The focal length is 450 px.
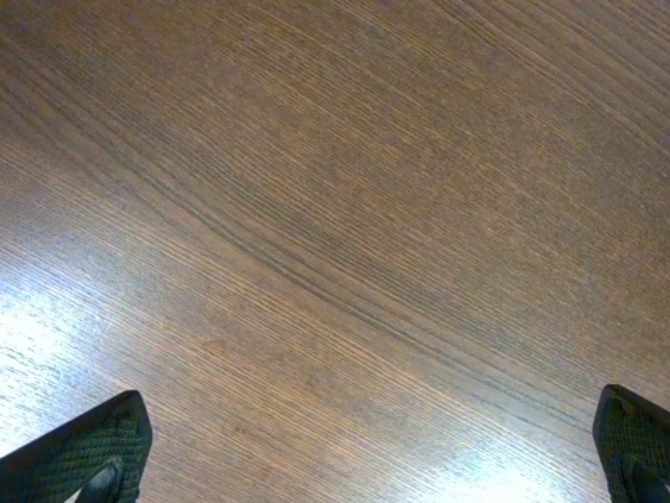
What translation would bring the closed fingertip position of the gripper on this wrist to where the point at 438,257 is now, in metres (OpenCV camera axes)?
(0.050, -0.031, 0.152)

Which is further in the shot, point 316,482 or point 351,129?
point 316,482

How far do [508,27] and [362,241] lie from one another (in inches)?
5.29

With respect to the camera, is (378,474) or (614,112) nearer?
(614,112)

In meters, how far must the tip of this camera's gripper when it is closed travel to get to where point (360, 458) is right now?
0.198

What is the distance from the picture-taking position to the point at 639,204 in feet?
0.760

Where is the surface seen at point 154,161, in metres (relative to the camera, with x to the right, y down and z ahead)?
(-0.096, -0.049, 0.253)

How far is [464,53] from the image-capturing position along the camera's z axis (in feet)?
0.751

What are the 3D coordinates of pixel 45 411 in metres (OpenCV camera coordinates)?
(-0.172, 0.095, 0.284)

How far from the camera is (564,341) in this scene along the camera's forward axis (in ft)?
0.811

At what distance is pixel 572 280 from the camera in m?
0.241

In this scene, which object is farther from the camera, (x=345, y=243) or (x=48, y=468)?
(x=345, y=243)

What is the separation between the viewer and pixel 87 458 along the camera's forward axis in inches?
3.10

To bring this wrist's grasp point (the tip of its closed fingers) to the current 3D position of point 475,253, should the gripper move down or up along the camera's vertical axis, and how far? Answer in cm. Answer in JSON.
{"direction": "up", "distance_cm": 3.3}

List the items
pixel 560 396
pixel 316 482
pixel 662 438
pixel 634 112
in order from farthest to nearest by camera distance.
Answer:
1. pixel 316 482
2. pixel 560 396
3. pixel 634 112
4. pixel 662 438

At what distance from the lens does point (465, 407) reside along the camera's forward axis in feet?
0.850

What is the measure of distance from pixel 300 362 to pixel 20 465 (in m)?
0.201

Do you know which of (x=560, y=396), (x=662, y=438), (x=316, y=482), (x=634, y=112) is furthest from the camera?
(x=316, y=482)

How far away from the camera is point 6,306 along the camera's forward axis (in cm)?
27.5

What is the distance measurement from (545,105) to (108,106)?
0.759 ft

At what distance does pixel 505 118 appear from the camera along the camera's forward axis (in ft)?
0.760

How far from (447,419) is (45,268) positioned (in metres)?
0.246

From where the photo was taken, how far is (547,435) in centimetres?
25.7

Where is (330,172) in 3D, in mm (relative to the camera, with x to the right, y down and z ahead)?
(-2, -42, 245)

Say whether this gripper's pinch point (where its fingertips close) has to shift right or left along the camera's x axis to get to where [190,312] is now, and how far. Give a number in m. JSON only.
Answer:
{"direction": "left", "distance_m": 0.089}

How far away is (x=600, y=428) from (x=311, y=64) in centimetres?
21.0

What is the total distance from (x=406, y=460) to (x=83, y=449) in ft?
0.747
